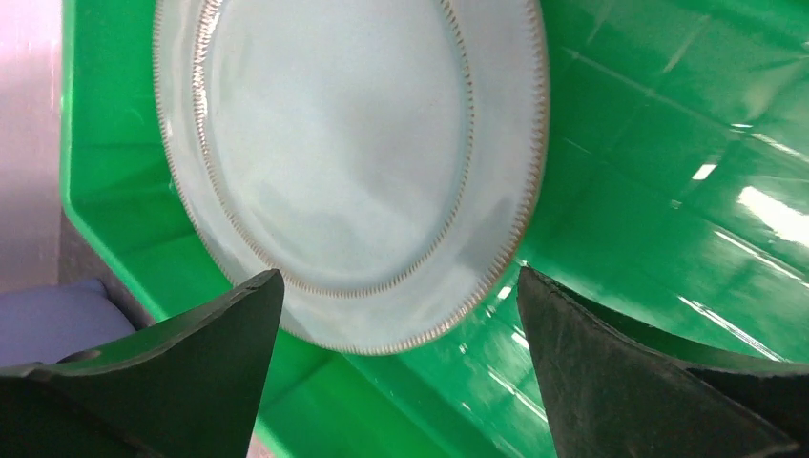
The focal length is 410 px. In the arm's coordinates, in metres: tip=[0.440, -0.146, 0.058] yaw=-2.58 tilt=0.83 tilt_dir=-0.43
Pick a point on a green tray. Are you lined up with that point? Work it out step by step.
Green tray: pixel (670, 228)
Going straight down, the gripper lands at: (429, 261)
Offset right in the image ≈ 0.082 m
Offset up in the image ≈ 0.018 m
Image right, in the arm's axes = (cos(yaw), sin(yaw)) = (cos(-2.58), sin(-2.58)) = (-0.846, -0.533)
Image up, in the arm's axes = (-sin(yaw), cos(yaw)) = (0.533, -0.846)
Move = offset right × image right + offset up × image up = 0.082 × (-0.846, -0.533) + 0.018 × (0.533, -0.846) = (-0.060, -0.059) m
Target = tip + move = (0.440, -0.146) + (-0.060, -0.059) = (0.380, -0.205) m
Length of the move = √((-0.060)² + (-0.059)²) = 0.084 m
Lined up (within 0.02 m)? 0.084 ≥ 0.02, so no
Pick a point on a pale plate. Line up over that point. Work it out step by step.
Pale plate: pixel (352, 110)
Going straight down, the gripper lands at: (429, 261)
Offset right in the image ≈ -0.042 m
Offset up in the image ≈ 0.062 m
Image right, in the arm's axes = (cos(yaw), sin(yaw)) = (cos(-2.58), sin(-2.58)) = (-0.846, -0.533)
Image up, in the arm's axes = (-sin(yaw), cos(yaw)) = (0.533, -0.846)
Move = offset right × image right + offset up × image up = -0.042 × (-0.846, -0.533) + 0.062 × (0.533, -0.846) = (0.069, -0.030) m
Target = tip + move = (0.440, -0.146) + (0.069, -0.030) = (0.509, -0.176) m
Length of the move = √(0.069² + (-0.030)²) = 0.075 m
Lined up before moving (within 0.02 m)? 0.075 ≥ 0.02, so no
